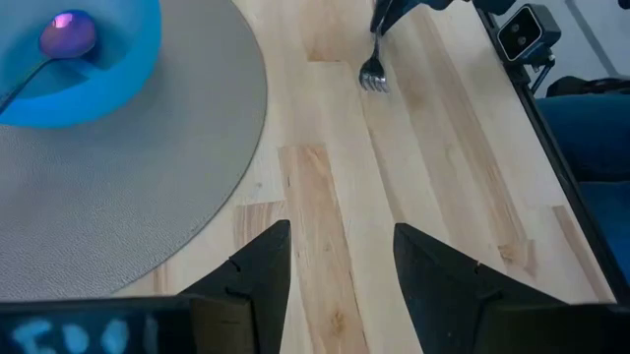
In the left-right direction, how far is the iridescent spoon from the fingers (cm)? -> 20.9 cm left or so.
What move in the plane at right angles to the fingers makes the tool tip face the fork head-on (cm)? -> Adjust 3.9 cm right and 4.2 cm up.
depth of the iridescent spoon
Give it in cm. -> Roughly 25.2 cm.
